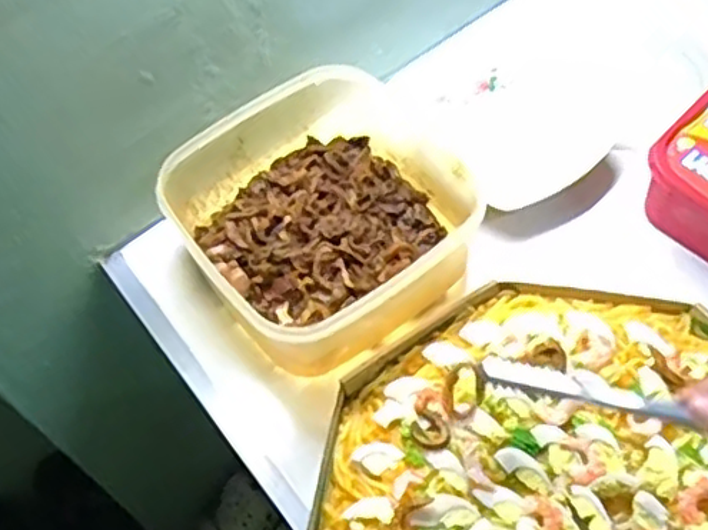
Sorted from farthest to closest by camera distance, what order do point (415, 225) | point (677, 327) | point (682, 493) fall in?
point (415, 225) > point (677, 327) > point (682, 493)

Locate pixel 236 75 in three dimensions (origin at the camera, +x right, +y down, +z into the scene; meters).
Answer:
(-0.098, -0.159, 0.682)

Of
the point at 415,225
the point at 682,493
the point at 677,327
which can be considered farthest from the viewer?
the point at 415,225

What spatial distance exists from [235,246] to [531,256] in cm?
30.6

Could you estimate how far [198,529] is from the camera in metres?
1.192

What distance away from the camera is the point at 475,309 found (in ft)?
2.068

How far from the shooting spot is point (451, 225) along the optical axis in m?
0.707

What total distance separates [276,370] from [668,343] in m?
0.301

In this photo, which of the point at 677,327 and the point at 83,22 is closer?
the point at 83,22

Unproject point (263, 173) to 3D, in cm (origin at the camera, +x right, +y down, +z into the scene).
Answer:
(-8.1, -8.3, 73.6)

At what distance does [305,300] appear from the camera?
674 millimetres

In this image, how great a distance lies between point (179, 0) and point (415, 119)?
1.345ft

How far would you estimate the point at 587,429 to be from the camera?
0.572 m

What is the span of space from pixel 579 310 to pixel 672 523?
16.6 cm

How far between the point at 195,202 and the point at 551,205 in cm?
31.1

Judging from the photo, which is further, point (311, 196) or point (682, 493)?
point (311, 196)

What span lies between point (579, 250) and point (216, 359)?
14.53 inches

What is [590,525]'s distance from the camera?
1.754 feet

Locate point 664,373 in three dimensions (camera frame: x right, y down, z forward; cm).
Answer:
(22.2, 7.8, 58.2)

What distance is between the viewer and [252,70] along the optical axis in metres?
0.690

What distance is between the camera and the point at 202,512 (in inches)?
46.46

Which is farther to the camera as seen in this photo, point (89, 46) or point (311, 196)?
point (311, 196)

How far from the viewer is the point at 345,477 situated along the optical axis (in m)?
0.573
